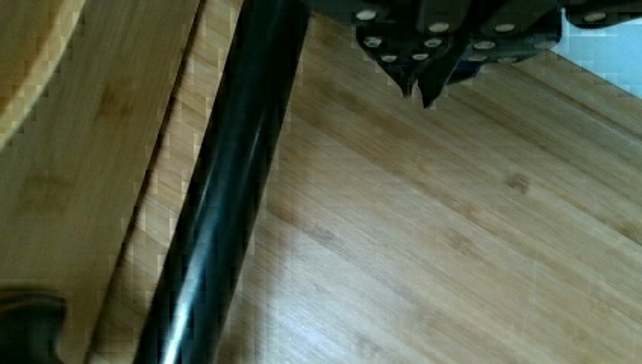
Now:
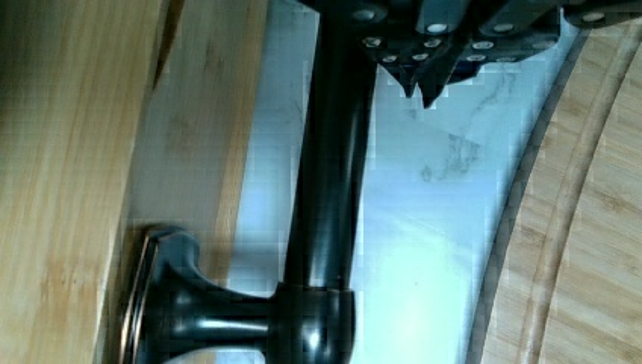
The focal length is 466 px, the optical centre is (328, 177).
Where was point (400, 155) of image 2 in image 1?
out of view
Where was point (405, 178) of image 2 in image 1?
out of view
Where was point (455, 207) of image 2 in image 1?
out of view
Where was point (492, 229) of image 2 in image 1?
out of view
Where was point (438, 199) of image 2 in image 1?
out of view
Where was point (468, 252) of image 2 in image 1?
out of view
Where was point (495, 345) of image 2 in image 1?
out of view
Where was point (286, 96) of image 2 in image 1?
out of view
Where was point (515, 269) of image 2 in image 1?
out of view
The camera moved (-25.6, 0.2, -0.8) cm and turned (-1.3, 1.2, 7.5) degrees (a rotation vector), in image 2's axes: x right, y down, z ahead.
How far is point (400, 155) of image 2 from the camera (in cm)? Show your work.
Same point in image 1: out of view, so can't triangulate
Estimated depth: about 23.9 cm
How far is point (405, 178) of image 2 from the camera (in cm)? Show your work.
Same point in image 1: out of view, so can't triangulate
Estimated depth: about 23.8 cm
